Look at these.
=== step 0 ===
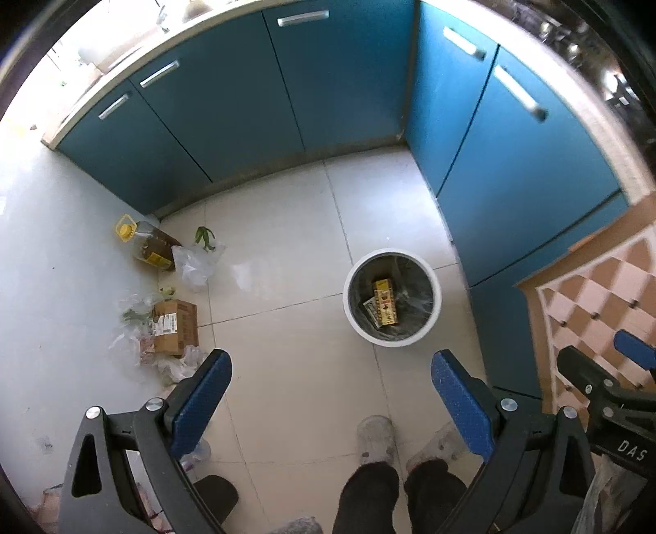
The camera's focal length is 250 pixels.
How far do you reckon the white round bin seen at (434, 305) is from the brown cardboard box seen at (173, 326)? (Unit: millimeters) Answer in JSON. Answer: {"answer_mm": 854}
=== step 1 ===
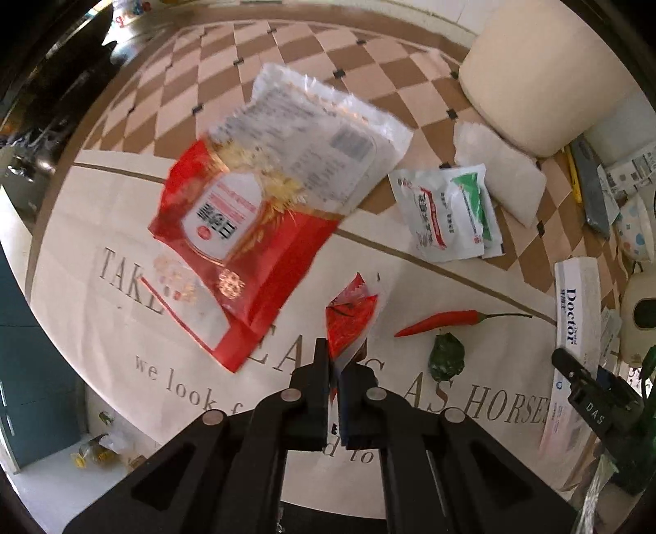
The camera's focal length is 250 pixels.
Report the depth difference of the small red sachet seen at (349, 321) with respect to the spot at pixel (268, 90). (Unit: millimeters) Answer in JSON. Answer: {"answer_mm": -64}
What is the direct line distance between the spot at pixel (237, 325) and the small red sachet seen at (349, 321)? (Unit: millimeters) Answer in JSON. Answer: {"answer_mm": 90}
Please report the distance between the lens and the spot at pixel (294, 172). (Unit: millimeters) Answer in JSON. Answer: {"answer_mm": 175}
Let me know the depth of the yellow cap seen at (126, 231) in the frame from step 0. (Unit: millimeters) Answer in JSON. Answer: {"answer_mm": 691}
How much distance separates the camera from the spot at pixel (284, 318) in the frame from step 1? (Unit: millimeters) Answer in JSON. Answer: {"answer_mm": 167}
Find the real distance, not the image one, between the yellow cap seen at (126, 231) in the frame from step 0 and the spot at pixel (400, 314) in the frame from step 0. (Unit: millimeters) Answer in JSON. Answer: {"answer_mm": 1023}
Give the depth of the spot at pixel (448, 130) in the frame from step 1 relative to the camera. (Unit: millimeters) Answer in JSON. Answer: {"answer_mm": 188}
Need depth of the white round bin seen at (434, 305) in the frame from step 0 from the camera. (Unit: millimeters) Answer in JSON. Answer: {"answer_mm": 582}
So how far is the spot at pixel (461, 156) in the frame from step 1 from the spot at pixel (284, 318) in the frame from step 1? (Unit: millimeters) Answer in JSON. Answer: {"answer_mm": 202}
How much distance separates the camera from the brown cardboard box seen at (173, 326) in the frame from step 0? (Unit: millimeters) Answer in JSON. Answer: {"answer_mm": 767}
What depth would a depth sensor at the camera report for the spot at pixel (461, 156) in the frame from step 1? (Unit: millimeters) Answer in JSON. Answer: {"answer_mm": 179}
